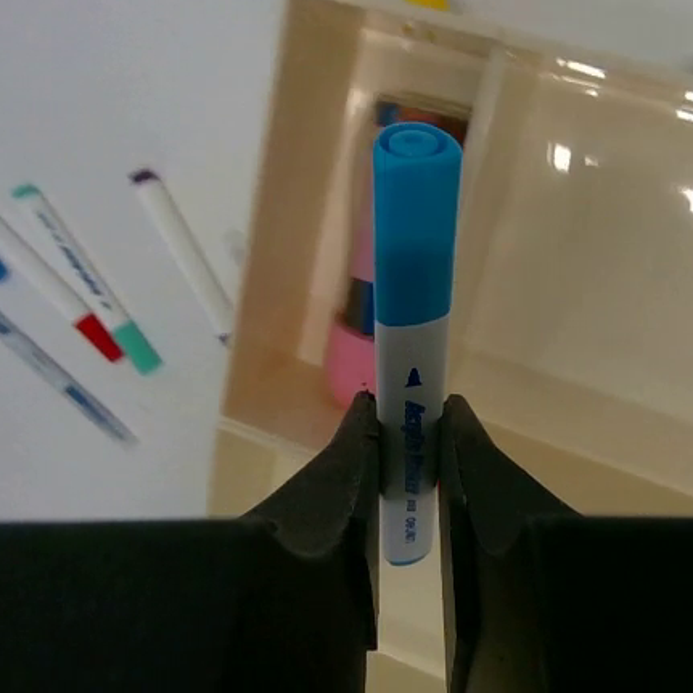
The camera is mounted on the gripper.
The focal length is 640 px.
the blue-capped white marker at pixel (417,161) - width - 12 millimetres.
